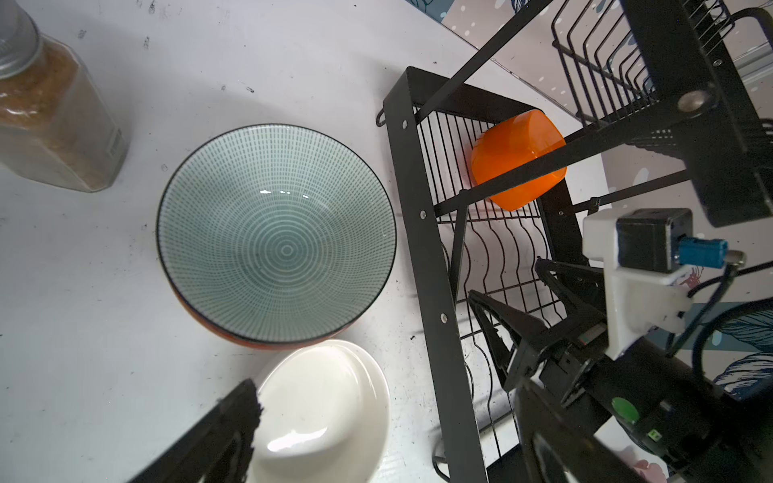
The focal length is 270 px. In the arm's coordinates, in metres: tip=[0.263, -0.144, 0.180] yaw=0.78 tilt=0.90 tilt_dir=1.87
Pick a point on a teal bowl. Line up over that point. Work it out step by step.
Teal bowl: at (275, 225)
Where the gripper would land: (286, 355)
Offset right in the picture ≈ -0.029 m
Offset up in the picture ≈ 0.080 m
Picture right, in the arm's axes = (cos(yaw), sin(yaw)) = (cos(0.78), sin(0.78)) = (0.711, 0.703)
Picture up, in the arm's axes = (-sin(yaw), cos(yaw)) = (-0.703, 0.711)
Move = offset right * picture right + offset up * picture up = -0.029 * (0.711, 0.703) + 0.080 * (-0.703, 0.711) = (-0.077, 0.036) m
Goal = tip + move = (0.263, -0.144) + (-0.077, 0.036) = (0.186, -0.108) m
Length of the move = sqrt((-0.077)^2 + 0.036^2) = 0.085 m
Lined up to begin with (within 0.02 m)? 0.085 >= 0.02, so no
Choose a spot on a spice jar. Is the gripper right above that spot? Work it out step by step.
Spice jar: at (63, 143)
Where the gripper would land: (286, 355)
Offset right in the picture ≈ -0.137 m
Offset up in the picture ≈ 0.110 m
Picture right, in the arm's axes = (cos(yaw), sin(yaw)) = (cos(0.78), sin(0.78)) = (0.711, 0.703)
Picture up, in the arm's axes = (-sin(yaw), cos(yaw)) = (-0.703, 0.711)
Move = offset right * picture right + offset up * picture up = -0.137 * (0.711, 0.703) + 0.110 * (-0.703, 0.711) = (-0.175, -0.018) m
Goal = tip + move = (0.263, -0.144) + (-0.175, -0.018) = (0.088, -0.162) m
Length of the move = sqrt((-0.175)^2 + (-0.018)^2) = 0.176 m
Lined up (within 0.02 m)? 0.176 >= 0.02, so no
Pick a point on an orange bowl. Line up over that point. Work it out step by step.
Orange bowl: at (527, 136)
Where the gripper would land: (286, 355)
Offset right in the picture ≈ 0.238 m
Offset up in the picture ≈ 0.223 m
Picture right, in the arm's axes = (cos(yaw), sin(yaw)) = (cos(0.78), sin(0.78)) = (0.711, 0.703)
Picture up, in the arm's axes = (-sin(yaw), cos(yaw)) = (-0.703, 0.711)
Move = offset right * picture right + offset up * picture up = 0.238 * (0.711, 0.703) + 0.223 * (-0.703, 0.711) = (0.012, 0.326) m
Goal = tip + move = (0.263, -0.144) + (0.012, 0.326) = (0.275, 0.182) m
Length of the move = sqrt(0.012^2 + 0.326^2) = 0.326 m
Lined up to begin with (within 0.02 m)? 0.326 >= 0.02, so no
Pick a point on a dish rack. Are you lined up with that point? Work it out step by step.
Dish rack: at (658, 93)
Where the gripper would land: (286, 355)
Offset right in the picture ≈ 0.113 m
Offset up in the picture ≈ 0.119 m
Picture right, in the arm's axes = (cos(yaw), sin(yaw)) = (cos(0.78), sin(0.78)) = (0.711, 0.703)
Picture up, in the arm's axes = (-sin(yaw), cos(yaw)) = (-0.703, 0.711)
Move = offset right * picture right + offset up * picture up = 0.113 * (0.711, 0.703) + 0.119 * (-0.703, 0.711) = (-0.003, 0.164) m
Goal = tip + move = (0.263, -0.144) + (-0.003, 0.164) = (0.260, 0.020) m
Length of the move = sqrt((-0.003)^2 + 0.164^2) = 0.164 m
Lined up (within 0.02 m)? 0.164 >= 0.02, so no
